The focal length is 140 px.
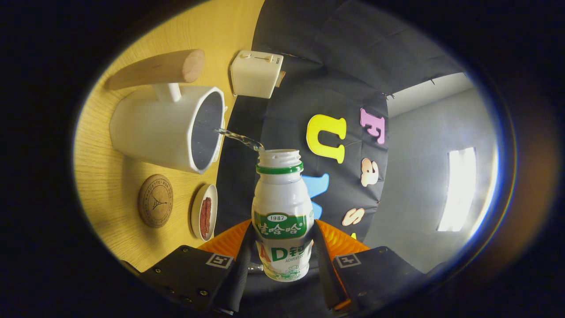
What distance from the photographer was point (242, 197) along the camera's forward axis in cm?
75.2

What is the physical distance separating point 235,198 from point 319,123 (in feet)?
2.461

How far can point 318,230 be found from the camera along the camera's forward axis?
0.116m

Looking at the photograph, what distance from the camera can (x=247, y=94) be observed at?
1.745 ft

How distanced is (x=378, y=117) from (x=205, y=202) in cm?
154.4

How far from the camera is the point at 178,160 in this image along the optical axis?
71mm

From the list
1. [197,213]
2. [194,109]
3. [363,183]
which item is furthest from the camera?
[363,183]

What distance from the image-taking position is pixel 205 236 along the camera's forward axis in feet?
0.995

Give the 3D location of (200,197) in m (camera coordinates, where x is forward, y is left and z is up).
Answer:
(0.289, 0.201, -0.087)

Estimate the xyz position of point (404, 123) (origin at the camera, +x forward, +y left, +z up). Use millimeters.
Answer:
(1817, -2083, 833)

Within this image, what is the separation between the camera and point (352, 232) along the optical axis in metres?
1.008

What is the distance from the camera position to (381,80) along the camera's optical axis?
41.64 inches

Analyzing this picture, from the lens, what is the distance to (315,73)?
37.24 inches

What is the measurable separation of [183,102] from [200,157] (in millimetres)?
56

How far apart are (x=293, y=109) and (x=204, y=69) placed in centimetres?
70.3

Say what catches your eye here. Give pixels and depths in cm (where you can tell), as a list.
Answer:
- bottle [282, 216]: 10.2 cm
- pale wooden handle [159, 69]
- round cork-coloured coaster [155, 201]
- small pale dish [204, 211]: 32.2 cm
- cream-coloured toaster [256, 72]: 37.4 cm
- cup [167, 132]: 6.1 cm

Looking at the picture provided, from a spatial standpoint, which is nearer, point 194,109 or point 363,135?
point 194,109
